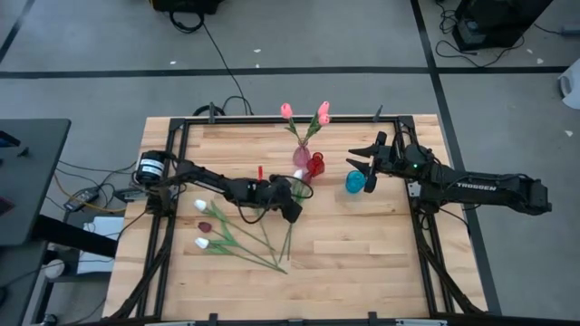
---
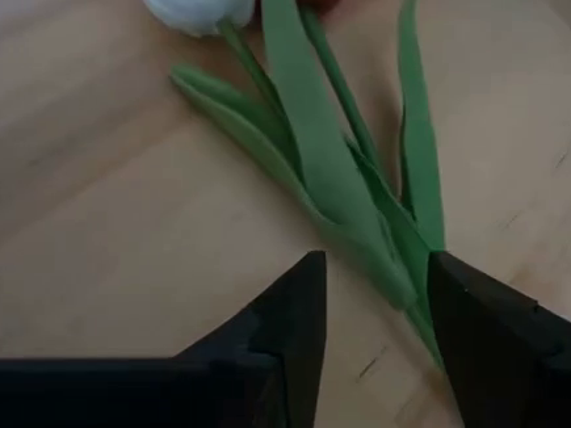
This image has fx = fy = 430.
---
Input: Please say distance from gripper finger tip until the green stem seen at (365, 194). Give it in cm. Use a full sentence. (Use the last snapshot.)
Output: Measured at the fingertips, my distance to the green stem seen at (365, 194) is 2.5 centimetres.
